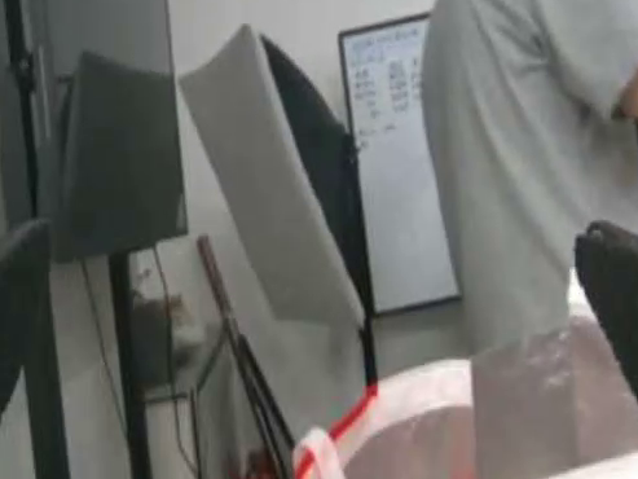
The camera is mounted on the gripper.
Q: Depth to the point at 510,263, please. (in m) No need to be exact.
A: 1.01 m
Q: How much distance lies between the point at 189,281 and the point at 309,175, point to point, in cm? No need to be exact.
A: 128 cm
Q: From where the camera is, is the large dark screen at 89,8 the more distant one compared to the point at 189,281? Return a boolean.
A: False
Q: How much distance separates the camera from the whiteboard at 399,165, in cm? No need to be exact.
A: 275 cm
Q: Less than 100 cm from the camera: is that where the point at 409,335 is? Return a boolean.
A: False
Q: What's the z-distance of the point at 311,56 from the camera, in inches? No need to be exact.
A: 116 in
